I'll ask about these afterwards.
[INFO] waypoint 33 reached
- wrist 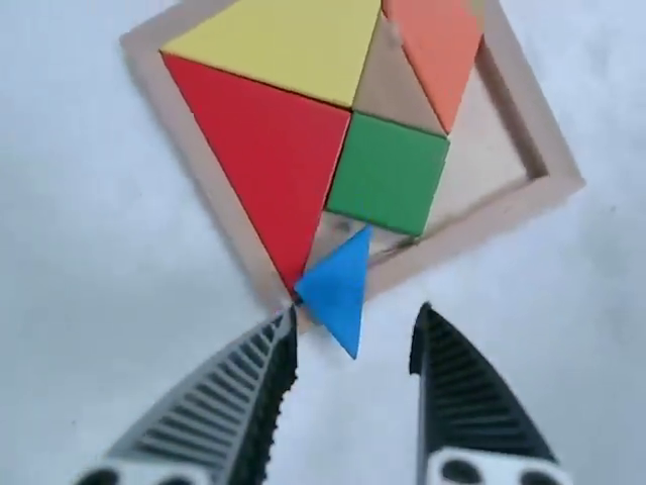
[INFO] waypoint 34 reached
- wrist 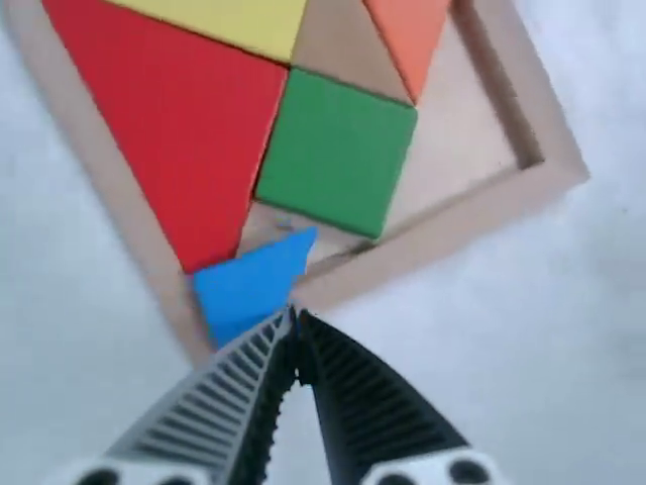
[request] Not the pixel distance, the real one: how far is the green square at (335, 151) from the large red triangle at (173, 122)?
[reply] Somewhere around 4.1cm.
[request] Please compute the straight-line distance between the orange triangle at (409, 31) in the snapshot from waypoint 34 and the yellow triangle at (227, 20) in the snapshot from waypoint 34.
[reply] My estimate is 4.5cm.
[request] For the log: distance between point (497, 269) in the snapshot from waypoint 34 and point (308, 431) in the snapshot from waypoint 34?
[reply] About 7.1cm apart.
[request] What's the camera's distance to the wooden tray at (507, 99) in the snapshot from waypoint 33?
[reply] The wooden tray at (507, 99) in the snapshot from waypoint 33 sits about 15.5cm away.
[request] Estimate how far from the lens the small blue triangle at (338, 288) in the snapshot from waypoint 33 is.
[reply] Maybe 15.3cm.
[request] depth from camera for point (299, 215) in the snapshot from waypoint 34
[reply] It's roughly 12.3cm from the lens.
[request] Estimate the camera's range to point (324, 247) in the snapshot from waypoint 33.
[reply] It's roughly 16.4cm from the lens.
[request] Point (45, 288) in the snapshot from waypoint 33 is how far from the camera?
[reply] About 17.7cm.
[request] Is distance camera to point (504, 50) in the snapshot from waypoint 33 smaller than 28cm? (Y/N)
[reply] Y
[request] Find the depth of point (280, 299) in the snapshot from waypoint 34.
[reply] Roughly 12.1cm from the viewpoint.
